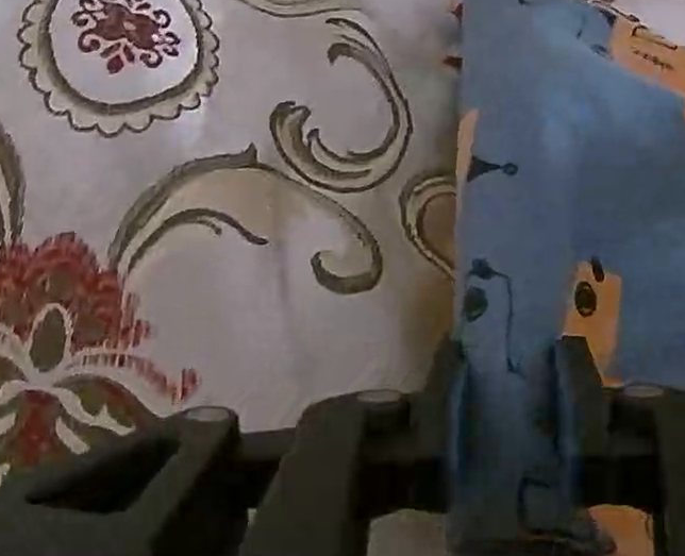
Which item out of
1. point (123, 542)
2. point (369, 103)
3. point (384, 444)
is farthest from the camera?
point (369, 103)

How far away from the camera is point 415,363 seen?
187 mm

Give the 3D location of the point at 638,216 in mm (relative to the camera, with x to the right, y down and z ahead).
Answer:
(76, -15, 193)

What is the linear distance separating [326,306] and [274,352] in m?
0.020

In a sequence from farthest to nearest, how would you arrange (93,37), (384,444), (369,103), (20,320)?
(369,103)
(93,37)
(20,320)
(384,444)

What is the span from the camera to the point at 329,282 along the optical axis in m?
0.198

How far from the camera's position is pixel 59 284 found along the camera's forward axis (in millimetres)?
172

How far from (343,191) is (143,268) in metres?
0.065

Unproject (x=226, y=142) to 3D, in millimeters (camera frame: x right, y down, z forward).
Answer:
(-33, -36, 215)

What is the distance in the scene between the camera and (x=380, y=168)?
0.233 metres

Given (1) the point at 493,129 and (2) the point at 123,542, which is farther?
(1) the point at 493,129

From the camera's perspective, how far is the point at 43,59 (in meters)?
0.203

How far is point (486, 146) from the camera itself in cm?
18.6

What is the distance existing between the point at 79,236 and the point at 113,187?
1.8cm

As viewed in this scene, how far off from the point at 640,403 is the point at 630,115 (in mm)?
128

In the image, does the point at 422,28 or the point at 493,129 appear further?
the point at 422,28

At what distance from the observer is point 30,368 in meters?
0.159

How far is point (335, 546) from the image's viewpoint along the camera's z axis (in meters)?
0.071

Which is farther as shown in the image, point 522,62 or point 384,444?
point 522,62

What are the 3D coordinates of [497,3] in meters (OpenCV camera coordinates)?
(0.045, -0.082, 0.224)

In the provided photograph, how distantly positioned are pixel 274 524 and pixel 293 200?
5.65 inches

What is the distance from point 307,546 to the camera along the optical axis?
0.071 m
